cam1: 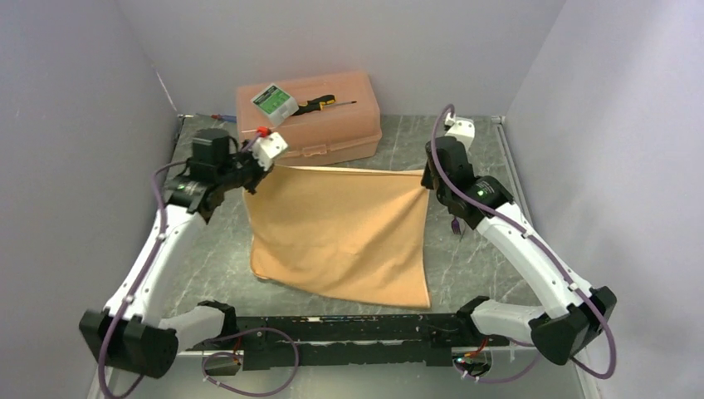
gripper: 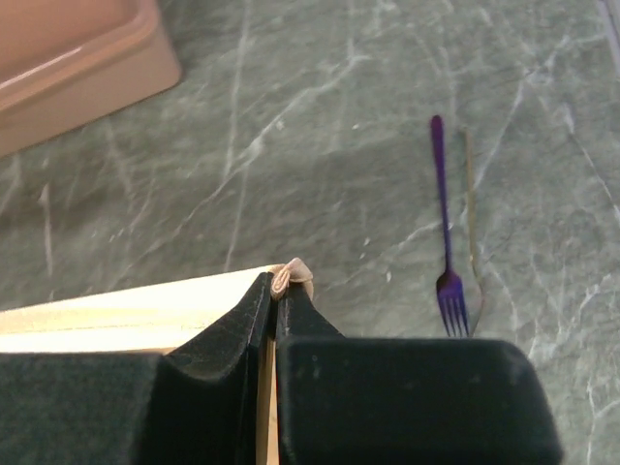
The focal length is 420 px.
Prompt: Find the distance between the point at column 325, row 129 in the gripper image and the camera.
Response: It's roughly 43.0 centimeters from the lens.

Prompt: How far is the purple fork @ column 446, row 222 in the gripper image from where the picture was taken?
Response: I'd say 40.3 centimeters.

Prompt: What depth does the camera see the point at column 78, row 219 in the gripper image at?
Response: I'd estimate 43.0 centimeters.

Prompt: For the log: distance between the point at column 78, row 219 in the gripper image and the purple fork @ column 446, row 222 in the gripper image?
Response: Around 37.2 centimeters.

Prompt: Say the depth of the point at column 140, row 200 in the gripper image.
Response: I'd say 42.9 centimeters.

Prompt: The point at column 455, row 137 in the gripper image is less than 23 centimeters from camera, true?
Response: No

